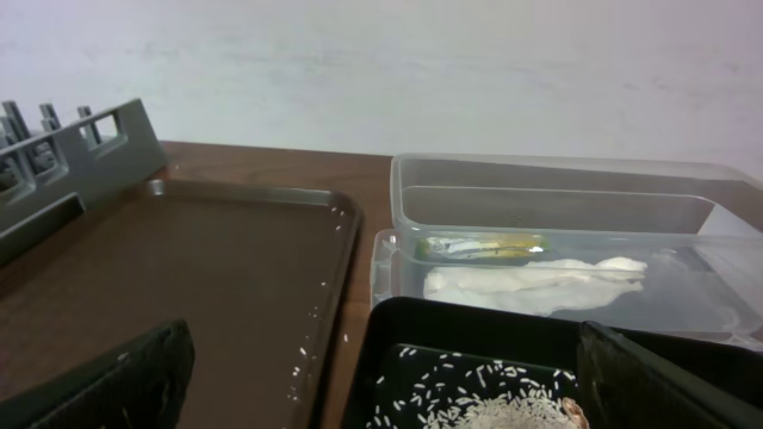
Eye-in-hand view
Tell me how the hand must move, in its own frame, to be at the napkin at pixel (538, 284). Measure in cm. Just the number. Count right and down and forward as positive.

13.7, 12.4, 20.7

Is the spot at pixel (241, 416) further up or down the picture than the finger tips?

down

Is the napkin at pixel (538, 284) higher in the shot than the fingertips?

yes

